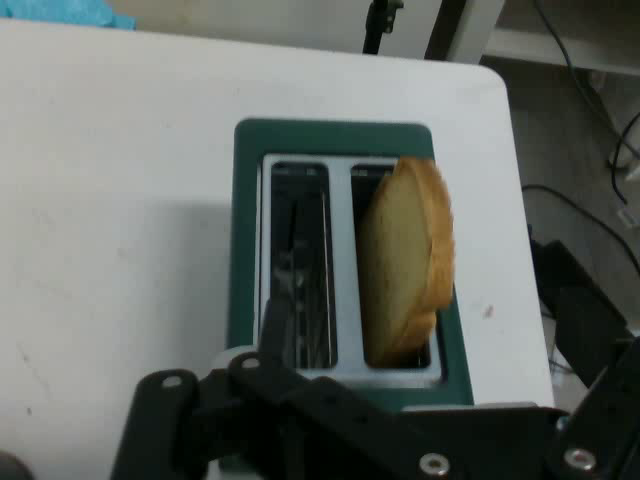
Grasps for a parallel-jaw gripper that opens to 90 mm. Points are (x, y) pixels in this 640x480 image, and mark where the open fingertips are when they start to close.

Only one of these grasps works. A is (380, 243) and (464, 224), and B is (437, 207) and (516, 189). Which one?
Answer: A

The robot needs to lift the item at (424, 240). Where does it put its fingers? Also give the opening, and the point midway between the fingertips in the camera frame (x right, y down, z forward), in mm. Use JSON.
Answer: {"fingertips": [[385, 236], [459, 234]], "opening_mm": 41, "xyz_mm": [56, -2, 331]}

